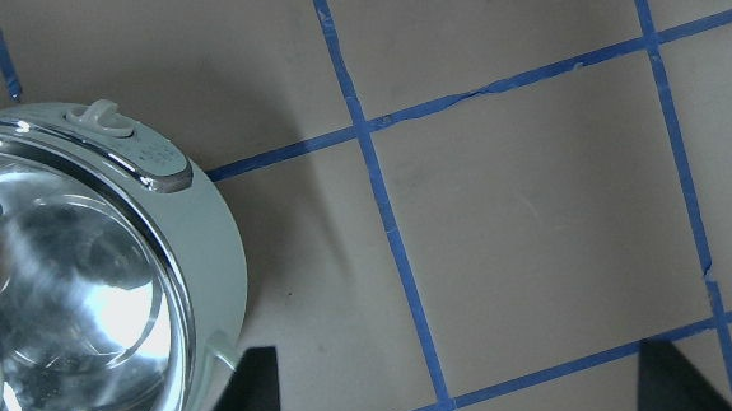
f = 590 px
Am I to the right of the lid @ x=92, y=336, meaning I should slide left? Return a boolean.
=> true
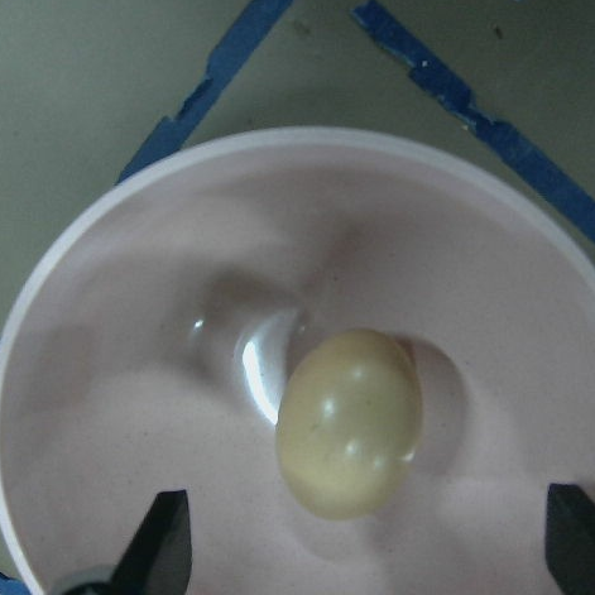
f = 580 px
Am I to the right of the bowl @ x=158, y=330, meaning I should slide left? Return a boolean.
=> true
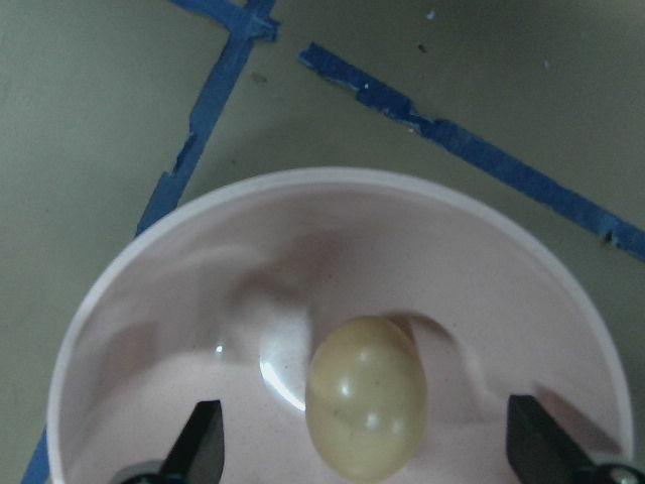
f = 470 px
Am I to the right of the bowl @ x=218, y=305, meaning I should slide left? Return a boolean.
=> true
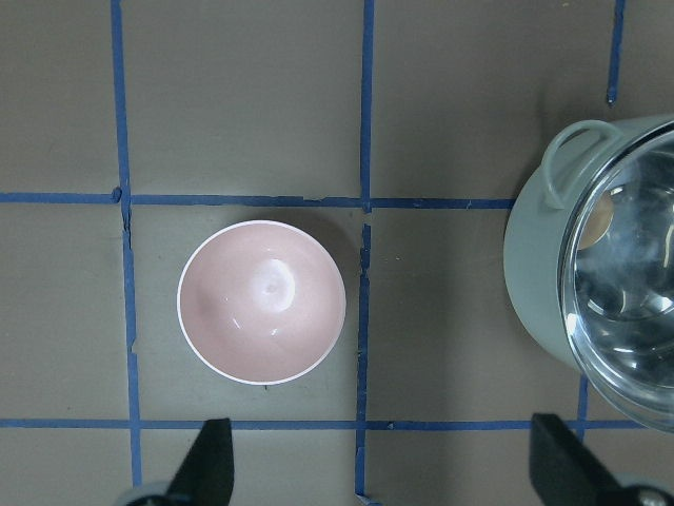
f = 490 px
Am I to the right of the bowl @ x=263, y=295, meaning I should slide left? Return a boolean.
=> true
